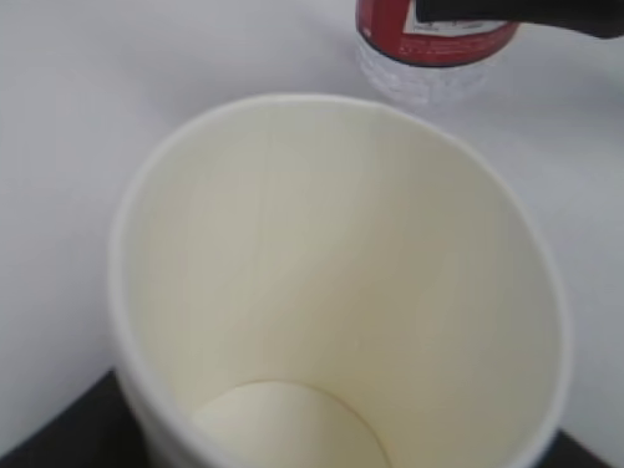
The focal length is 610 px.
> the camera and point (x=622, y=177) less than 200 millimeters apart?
No
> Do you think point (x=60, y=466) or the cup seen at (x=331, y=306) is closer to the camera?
Point (x=60, y=466)
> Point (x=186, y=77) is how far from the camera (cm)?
31 centimeters
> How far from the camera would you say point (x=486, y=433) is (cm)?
9 centimeters
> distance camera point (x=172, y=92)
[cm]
30 centimeters
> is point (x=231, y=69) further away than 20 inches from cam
No
